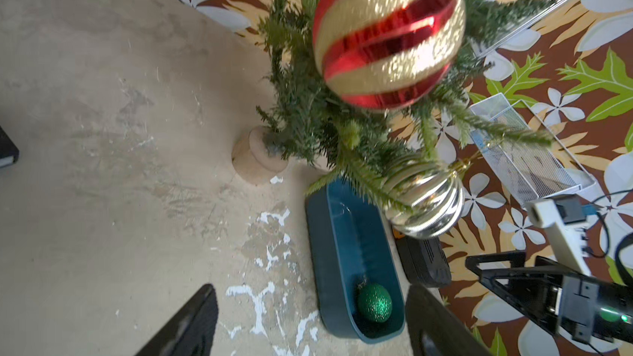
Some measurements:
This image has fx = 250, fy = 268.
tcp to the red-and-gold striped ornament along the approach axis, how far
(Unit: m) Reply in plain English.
To be level with the red-and-gold striped ornament, the gripper must still advance 0.060 m.

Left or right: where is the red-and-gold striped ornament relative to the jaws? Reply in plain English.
For alignment with the red-and-gold striped ornament, the direction of travel is right.

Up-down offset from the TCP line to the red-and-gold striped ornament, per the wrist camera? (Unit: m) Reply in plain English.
In the wrist view, the vertical jog that puts the tool tip in line with the red-and-gold striped ornament is 0.085 m up.

